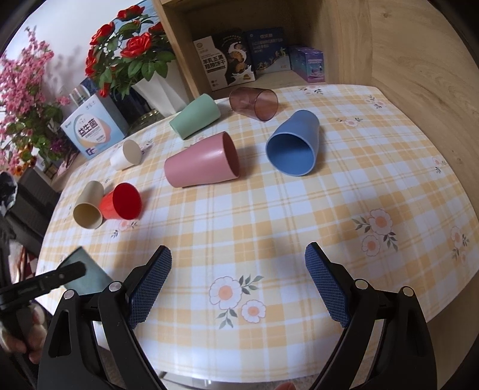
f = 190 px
Listing them right to left as the camera sees them, which should I name first, the pink cup @ (210, 161) or the blue cup @ (293, 146)? -> the blue cup
Dragging a cursor across the photo from the left edge to the right edge, which would it pass first, the white vase or the blue cup @ (293, 146)? -> the white vase
If someone denied that the white vase is farther from the camera than the pink cup @ (210, 161), would they be right or wrong? -> wrong
Pushing it away from the image centre, which direction does the white vase go: right or left? -> left
A robot ignoring depth compares the image sizes of the teal cup @ (202, 111) and the pink cup @ (210, 161). Would it underestimate or overestimate the true size of the teal cup @ (202, 111) relative to the pink cup @ (210, 161)? -> underestimate
Sweeping a ruler's edge top-to-bottom across the picture, which object does it meet first, the white vase or the pink cup @ (210, 161)? -> the white vase
